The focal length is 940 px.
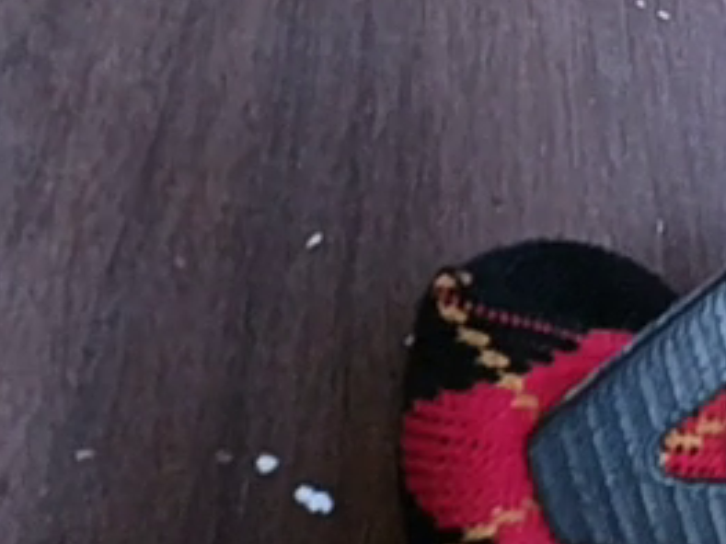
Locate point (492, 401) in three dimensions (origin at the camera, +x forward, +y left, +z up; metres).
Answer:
(0.107, -0.015, -0.015)

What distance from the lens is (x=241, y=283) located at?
0.112m

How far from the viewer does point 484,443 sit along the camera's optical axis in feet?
0.347

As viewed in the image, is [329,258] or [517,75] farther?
[517,75]

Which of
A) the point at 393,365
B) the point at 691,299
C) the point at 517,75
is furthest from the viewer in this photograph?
the point at 517,75

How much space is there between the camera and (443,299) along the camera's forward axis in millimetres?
114

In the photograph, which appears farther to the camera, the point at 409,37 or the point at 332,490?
the point at 409,37

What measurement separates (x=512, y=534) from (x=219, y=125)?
61 mm

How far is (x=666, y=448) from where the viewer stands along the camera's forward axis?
102 mm

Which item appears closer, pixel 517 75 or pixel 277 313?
pixel 277 313

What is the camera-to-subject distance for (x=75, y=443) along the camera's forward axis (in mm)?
98

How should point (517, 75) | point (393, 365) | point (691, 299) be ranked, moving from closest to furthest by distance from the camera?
1. point (691, 299)
2. point (393, 365)
3. point (517, 75)

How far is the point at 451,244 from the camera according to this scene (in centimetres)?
12.8

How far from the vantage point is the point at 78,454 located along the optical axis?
98mm

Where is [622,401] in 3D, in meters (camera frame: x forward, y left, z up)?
(0.100, -0.028, -0.015)

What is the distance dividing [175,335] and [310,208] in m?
0.025

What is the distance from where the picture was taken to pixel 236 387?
10.9 centimetres

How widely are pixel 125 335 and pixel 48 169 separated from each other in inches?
0.83

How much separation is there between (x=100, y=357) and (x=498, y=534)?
0.048 metres

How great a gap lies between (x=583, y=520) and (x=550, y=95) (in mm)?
71

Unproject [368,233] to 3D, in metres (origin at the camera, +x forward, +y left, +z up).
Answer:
(0.122, -0.001, 0.005)

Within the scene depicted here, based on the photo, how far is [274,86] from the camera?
12.1cm

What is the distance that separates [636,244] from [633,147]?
0.057 ft
